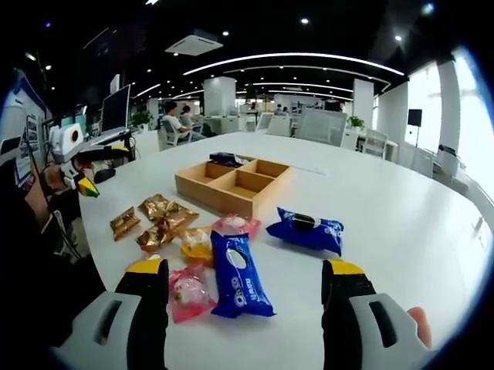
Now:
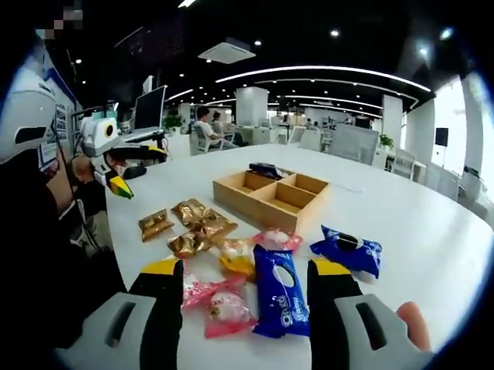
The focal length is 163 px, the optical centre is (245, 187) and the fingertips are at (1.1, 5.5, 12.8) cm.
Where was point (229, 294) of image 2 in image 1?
[188, 279]
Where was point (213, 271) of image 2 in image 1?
[176, 260]
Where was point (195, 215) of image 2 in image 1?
[159, 209]
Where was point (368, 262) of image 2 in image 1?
[328, 241]
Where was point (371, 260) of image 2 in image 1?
[331, 239]
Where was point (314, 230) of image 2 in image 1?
[272, 213]
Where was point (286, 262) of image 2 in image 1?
[240, 245]
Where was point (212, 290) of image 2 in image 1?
[176, 278]
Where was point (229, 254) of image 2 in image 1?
[190, 243]
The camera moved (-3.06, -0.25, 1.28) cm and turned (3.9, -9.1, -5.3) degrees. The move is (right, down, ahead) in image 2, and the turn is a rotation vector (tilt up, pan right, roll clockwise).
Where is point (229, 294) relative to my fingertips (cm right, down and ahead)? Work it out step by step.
Match in image 1: (188, 279)
Lens distortion: too large to triangulate
Depth by eye ≈ 13.5 cm
Right of the camera ≈ -1.6 cm
Down from the camera ≈ 10.7 cm
Offset = (right, down, depth) - fingertips = (-1.6, 10.7, 13.5) - (1.1, 5.5, 12.8) = (-2.7, 5.2, 0.7) cm
Between the fingers? no
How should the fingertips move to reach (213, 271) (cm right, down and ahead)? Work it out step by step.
Match in image 1: (176, 260)
Lens distortion: too large to triangulate
Depth by eye ≈ 18.6 cm
Right of the camera ≈ -4.2 cm
Down from the camera ≈ 10.8 cm
Offset = (right, down, depth) - fingertips = (-4.2, 10.8, 18.6) - (1.1, 5.5, 12.8) = (-5.3, 5.3, 5.8) cm
Between the fingers? no
